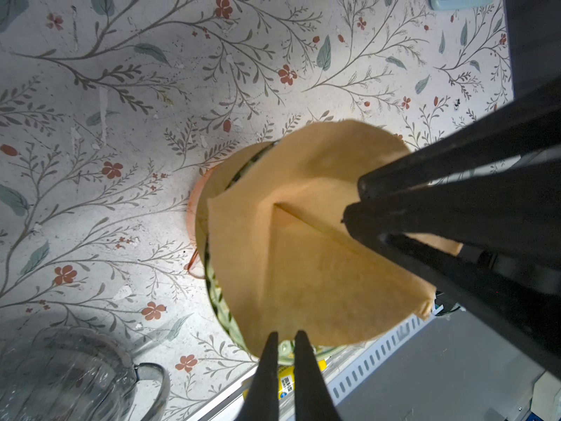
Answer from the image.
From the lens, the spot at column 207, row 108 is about 21.8 centimeters away.
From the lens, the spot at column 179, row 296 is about 23.0 centimeters away.
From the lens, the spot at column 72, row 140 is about 18.7 centimeters away.
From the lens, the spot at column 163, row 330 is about 22.9 centimeters away.
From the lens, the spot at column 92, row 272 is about 20.3 centimeters away.
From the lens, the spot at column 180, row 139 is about 21.3 centimeters away.
